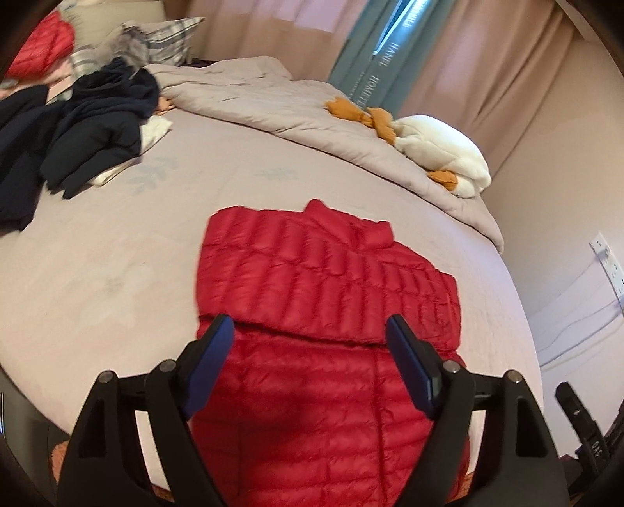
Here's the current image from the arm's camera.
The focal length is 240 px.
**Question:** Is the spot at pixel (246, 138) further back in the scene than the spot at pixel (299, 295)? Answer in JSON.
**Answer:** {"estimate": true}

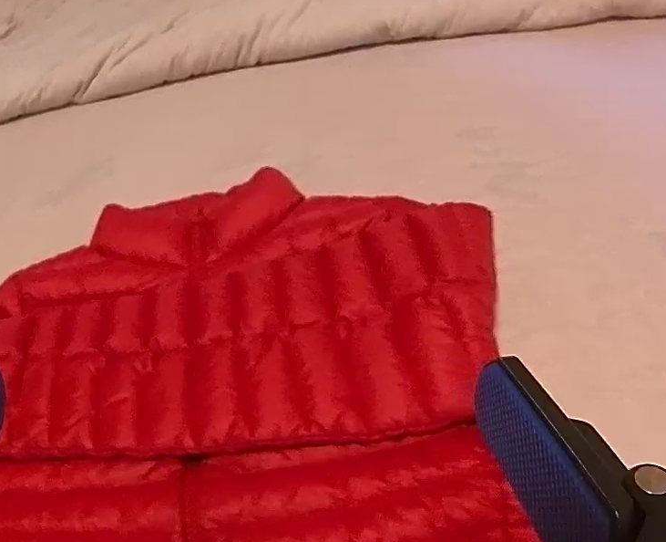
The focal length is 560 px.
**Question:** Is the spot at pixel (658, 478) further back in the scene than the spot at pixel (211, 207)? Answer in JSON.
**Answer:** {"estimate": false}

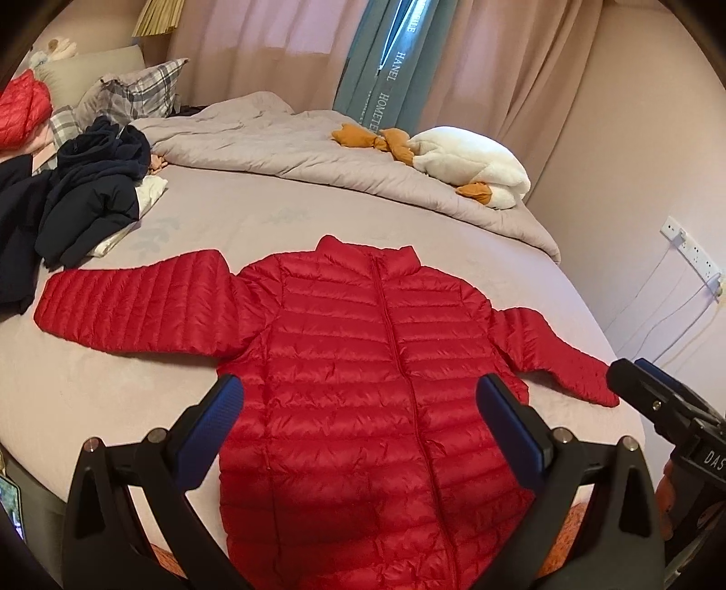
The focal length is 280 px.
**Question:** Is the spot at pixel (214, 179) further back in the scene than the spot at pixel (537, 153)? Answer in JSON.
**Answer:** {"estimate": false}

